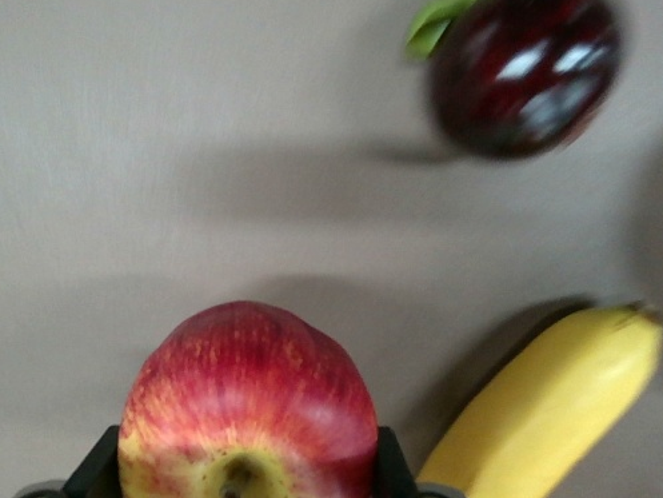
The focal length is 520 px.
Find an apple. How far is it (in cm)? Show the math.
Pixel: (248, 439)
Opposite edges: (121, 425), (374, 458)
Span in the image = sqrt((374 - 121)^2 + (458 - 425)^2) = 255 px
Real span ≈ 6.8 cm
Distance = focal length * real span / span in the image = 520 * 6.8 / 255 = 13.9 cm
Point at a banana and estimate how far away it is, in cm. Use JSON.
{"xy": [534, 422], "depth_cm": 19.1}
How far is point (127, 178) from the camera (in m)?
0.21
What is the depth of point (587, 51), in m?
0.15
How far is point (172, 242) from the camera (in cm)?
21.3
